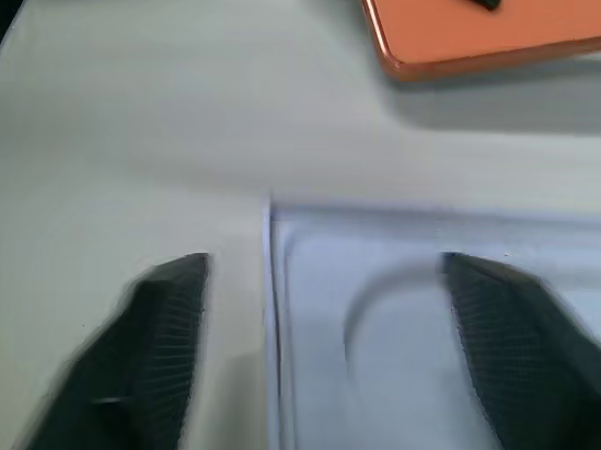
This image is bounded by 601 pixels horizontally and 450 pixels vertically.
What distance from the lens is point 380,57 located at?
0.634 feet

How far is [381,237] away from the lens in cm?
15.2

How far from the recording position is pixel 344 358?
12.2 cm

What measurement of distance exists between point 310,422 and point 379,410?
0.019 metres

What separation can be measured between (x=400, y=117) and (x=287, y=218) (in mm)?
81

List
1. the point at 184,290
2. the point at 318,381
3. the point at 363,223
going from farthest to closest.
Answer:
the point at 363,223 > the point at 318,381 > the point at 184,290

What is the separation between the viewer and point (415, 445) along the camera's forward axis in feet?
0.349

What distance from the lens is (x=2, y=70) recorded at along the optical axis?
0.604ft

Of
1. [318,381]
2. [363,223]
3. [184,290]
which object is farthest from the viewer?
[363,223]

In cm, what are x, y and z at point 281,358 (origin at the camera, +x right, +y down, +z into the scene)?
(-0.5, 3.7, 11.9)

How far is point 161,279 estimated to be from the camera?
76 millimetres

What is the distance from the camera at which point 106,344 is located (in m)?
0.064

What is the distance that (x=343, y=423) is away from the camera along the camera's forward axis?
109mm

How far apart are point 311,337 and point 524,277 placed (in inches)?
2.50

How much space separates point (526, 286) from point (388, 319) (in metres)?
0.061

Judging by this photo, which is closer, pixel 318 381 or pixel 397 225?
pixel 318 381

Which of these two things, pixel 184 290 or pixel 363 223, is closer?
pixel 184 290

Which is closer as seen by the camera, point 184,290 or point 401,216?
point 184,290

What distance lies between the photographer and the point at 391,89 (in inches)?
8.19

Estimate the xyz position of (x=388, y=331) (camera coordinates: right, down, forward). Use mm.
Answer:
(26, 32, 130)

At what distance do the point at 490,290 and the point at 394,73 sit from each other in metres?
0.134

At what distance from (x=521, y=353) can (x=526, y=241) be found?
0.324 feet

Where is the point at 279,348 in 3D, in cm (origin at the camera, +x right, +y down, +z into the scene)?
(-0.6, 3.5, 12.0)
